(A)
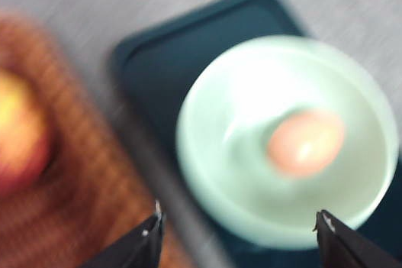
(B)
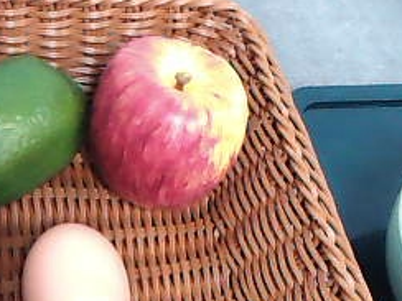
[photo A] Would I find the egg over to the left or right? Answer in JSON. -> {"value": "right"}
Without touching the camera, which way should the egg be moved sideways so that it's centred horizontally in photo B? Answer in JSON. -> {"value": "right"}
